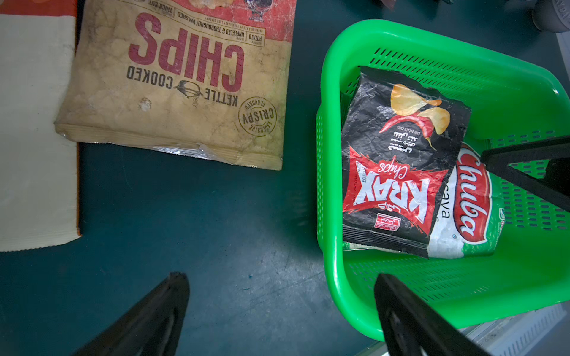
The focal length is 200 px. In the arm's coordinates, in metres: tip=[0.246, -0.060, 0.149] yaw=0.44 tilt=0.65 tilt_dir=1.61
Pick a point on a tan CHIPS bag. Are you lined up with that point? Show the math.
Tan CHIPS bag: pixel (185, 86)
Going straight down, the gripper lands at: (247, 235)
Gap right in the image ≈ -0.070 m
Gap up in the image ≈ 0.148 m
Image right, in the arm's axes = (cos(yaw), sin(yaw)) = (cos(0.44), sin(0.44)) = (0.905, 0.426)
Image up, in the arm's axes = (-sin(yaw), cos(yaw)) = (-0.426, 0.905)
Move = gap right × image right + gap up × image up = -0.070 × (0.905, 0.426) + 0.148 × (-0.426, 0.905) = (-0.126, 0.104) m
Goal = tip + move = (0.246, -0.060) + (-0.126, 0.104) = (0.120, 0.044) m
Length of the move = √((-0.126)² + 0.104²) = 0.163 m
Lined up (within 0.02 m)? 0.163 ≥ 0.02, so no
